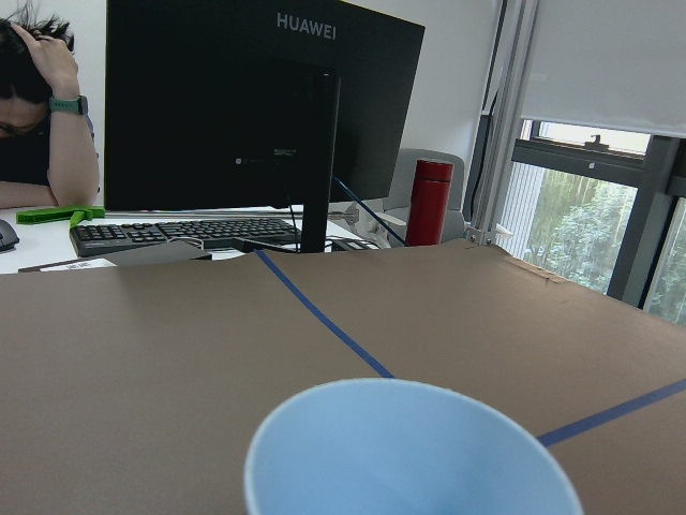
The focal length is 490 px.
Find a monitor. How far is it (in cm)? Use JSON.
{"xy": [257, 118], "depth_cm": 70.5}
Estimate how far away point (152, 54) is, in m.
0.591
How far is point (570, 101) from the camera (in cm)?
188.9
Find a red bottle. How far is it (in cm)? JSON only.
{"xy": [429, 202], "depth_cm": 82.0}
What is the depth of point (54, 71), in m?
0.949
